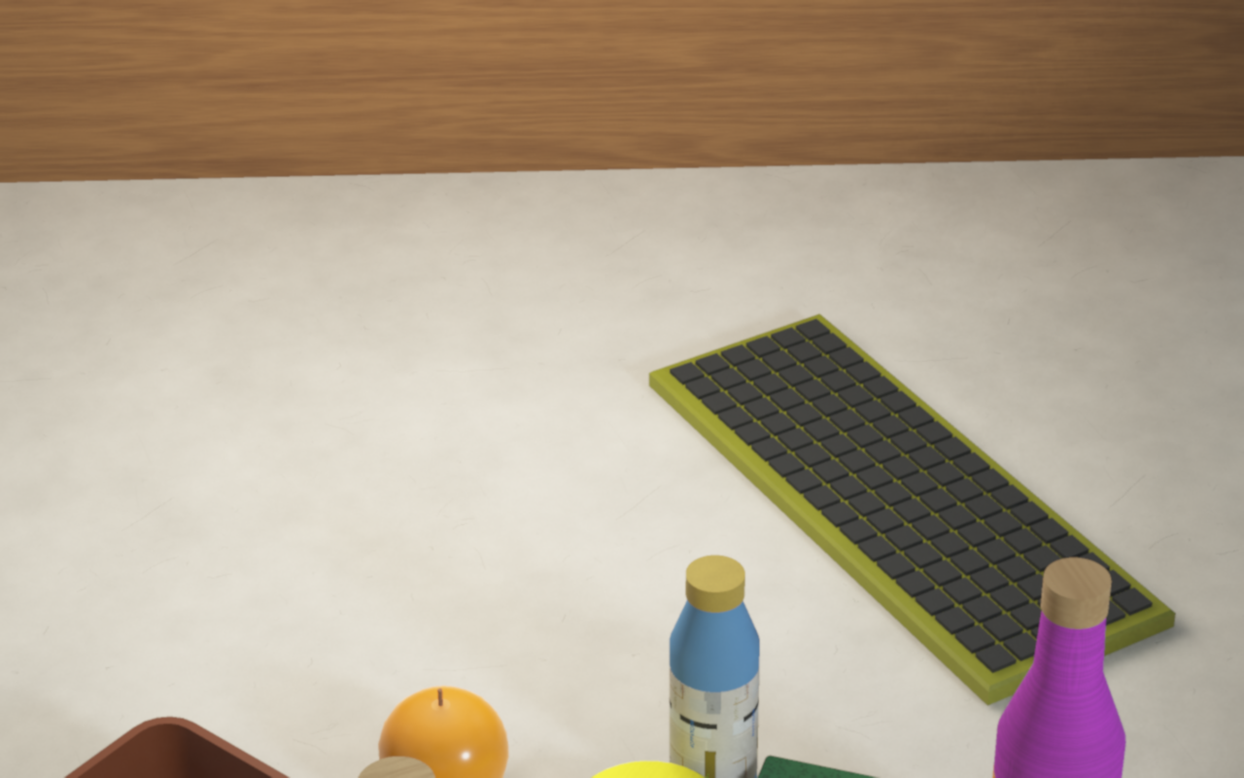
the point at (748, 569) range from camera: 167 cm
the bottle at (714, 674) depth estimate: 145 cm
the bottle at (714, 674) distance from the keyboard at (896, 497): 29 cm
viewer distance to the keyboard at (896, 497): 170 cm
deeper of the point at (91, 162) and the point at (167, 749): the point at (91, 162)
